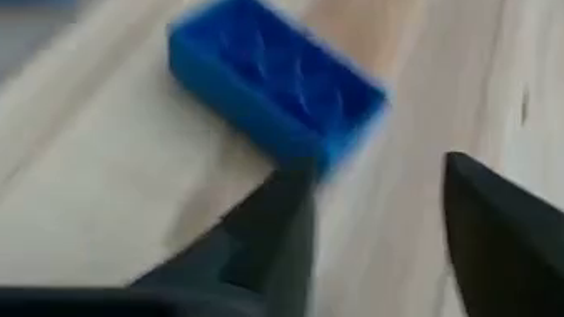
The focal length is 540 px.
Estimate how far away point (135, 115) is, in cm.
16.7
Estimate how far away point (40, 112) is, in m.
0.160
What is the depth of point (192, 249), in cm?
6.7
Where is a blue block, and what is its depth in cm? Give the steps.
Location: (289, 92)
Edges: (192, 14), (353, 144)
Size in pixels = √((353 - 192)² + (144 - 14)²) = 207 px
Physical size ≈ 6.2 cm
Depth = focal length · physical size / size in pixels = 540 · 6.2 / 207 = 16.2 cm
